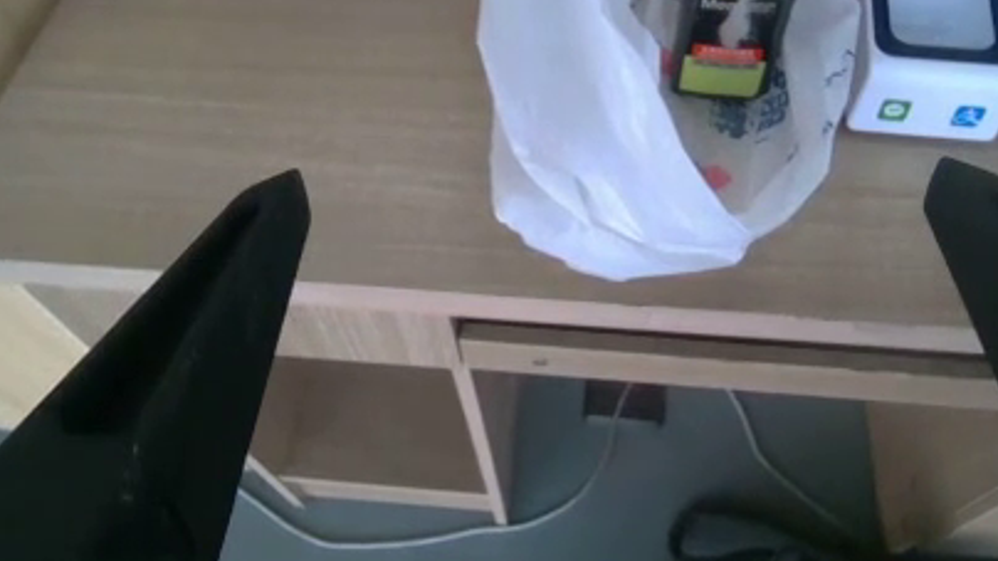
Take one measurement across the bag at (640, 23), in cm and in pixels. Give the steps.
Actual size ≈ 22.1 cm
Edge pixels: (480, 23), (858, 23)
Size in the image = 858 - 480 = 378 px
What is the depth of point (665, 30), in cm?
57.5
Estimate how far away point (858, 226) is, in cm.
49.2
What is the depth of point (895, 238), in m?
0.487
